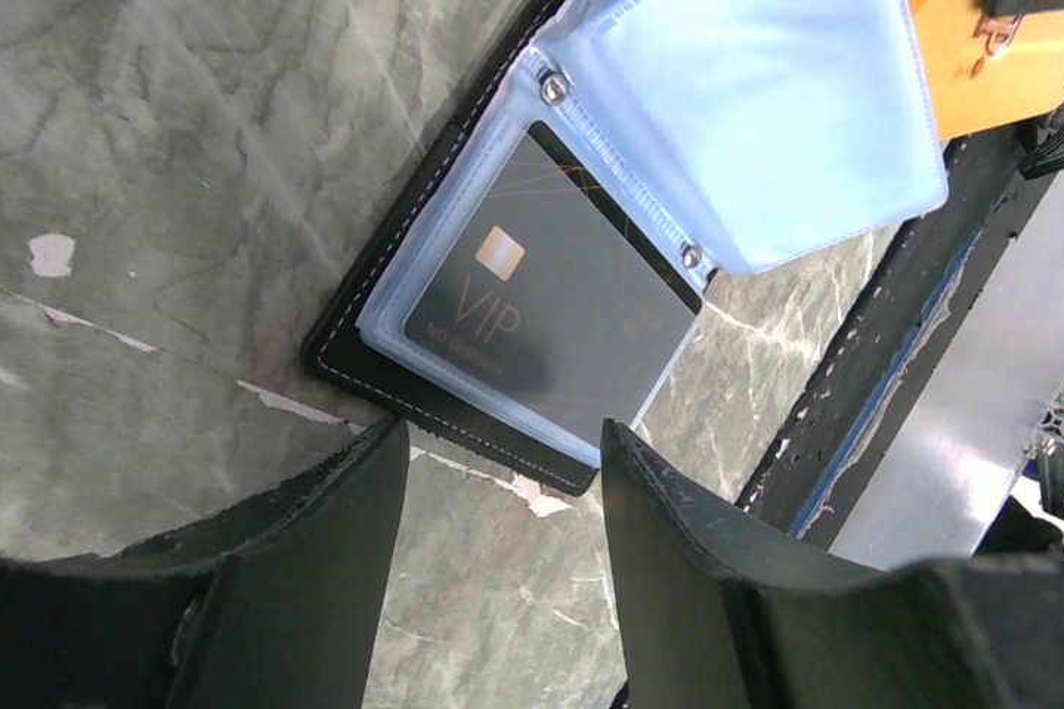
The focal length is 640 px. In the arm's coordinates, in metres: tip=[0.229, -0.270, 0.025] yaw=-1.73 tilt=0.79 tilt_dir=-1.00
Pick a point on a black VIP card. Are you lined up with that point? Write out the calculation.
Black VIP card: pixel (557, 309)
Spot straight below the gripper: (479, 418)
Offset right in the picture: about 0.020 m
Offset up in the picture: about 0.025 m
Picture right, in the arm's axes = (cos(yaw), sin(yaw)) = (cos(-1.73), sin(-1.73)) = (-0.159, -0.987)
Picture up, in the arm's axes = (-sin(yaw), cos(yaw)) = (0.987, -0.159)
Move = offset right * picture right + offset up * picture up = 0.020 * (-0.159, -0.987) + 0.025 * (0.987, -0.159) = (0.021, -0.024) m
Target = tip + move = (0.229, -0.270) + (0.021, -0.024) = (0.250, -0.294) m
Length of the move = sqrt(0.021^2 + (-0.024)^2) = 0.032 m
Lined up (within 0.02 m)? 0.032 >= 0.02, so no
